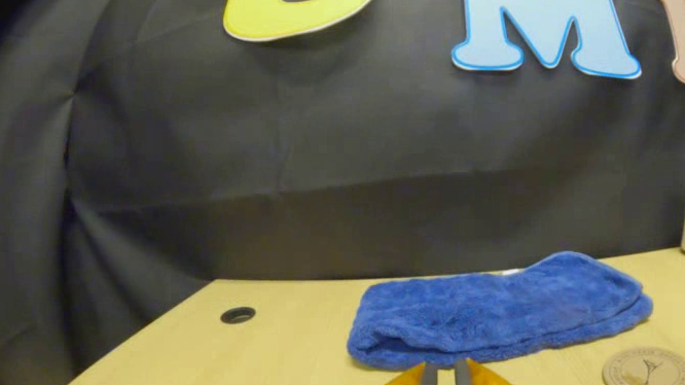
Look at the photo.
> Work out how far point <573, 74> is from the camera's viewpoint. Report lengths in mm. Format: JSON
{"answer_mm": 452}
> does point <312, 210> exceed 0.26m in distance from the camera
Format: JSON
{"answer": true}
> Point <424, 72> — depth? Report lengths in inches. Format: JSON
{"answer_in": 20.2}
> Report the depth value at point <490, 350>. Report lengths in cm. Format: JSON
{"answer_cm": 27.3}
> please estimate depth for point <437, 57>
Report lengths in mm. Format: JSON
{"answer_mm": 506}
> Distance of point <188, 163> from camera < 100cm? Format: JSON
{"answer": true}
